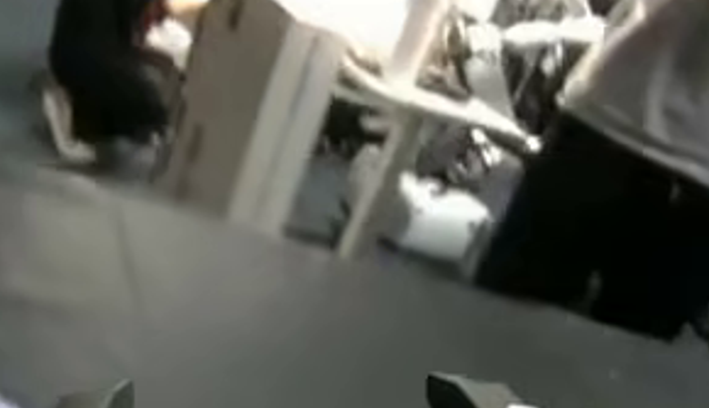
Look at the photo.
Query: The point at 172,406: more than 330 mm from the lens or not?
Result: yes
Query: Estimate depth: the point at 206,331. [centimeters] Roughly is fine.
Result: About 58 cm from the camera.
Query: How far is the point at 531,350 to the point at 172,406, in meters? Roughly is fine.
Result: Approximately 0.38 m.
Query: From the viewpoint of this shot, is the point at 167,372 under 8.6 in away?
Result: no
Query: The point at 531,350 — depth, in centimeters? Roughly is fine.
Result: About 75 cm.
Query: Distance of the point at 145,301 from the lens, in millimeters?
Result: Roughly 592 mm.
